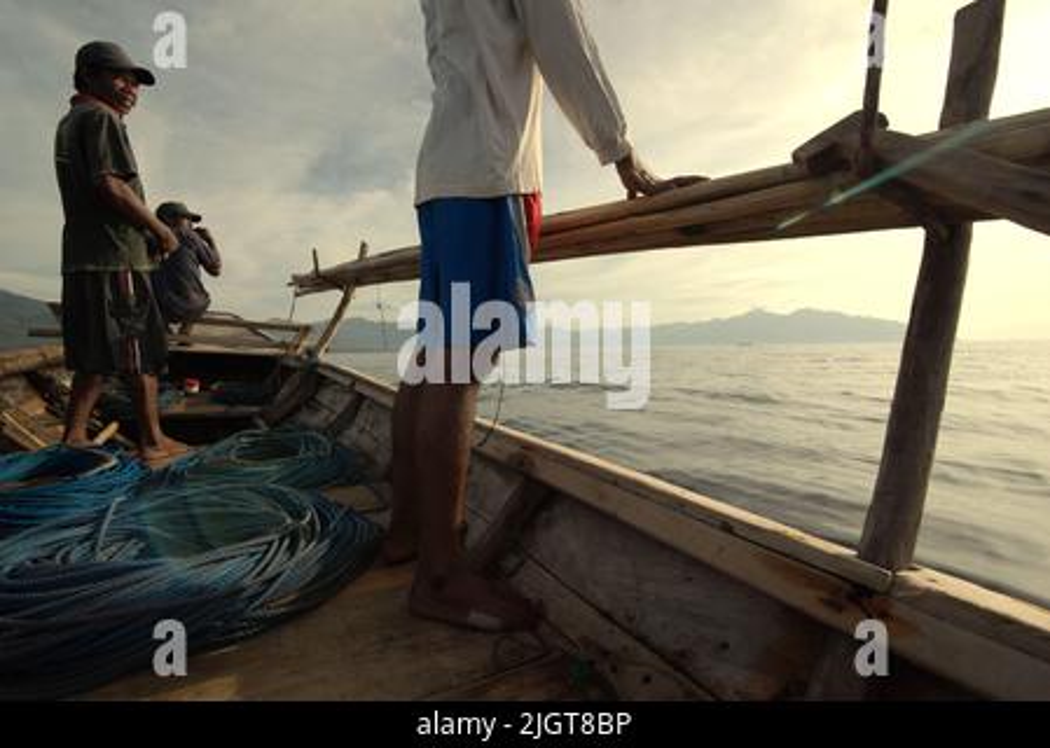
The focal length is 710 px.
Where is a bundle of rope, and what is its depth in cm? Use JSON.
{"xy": [270, 461], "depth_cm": 261.3}
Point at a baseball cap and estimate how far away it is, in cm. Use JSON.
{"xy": [113, 61], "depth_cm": 254.0}
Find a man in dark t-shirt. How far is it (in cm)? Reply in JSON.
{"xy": [111, 248], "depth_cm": 258.6}
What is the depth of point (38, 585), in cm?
147.6
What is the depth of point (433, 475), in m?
1.504
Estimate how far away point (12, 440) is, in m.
2.639
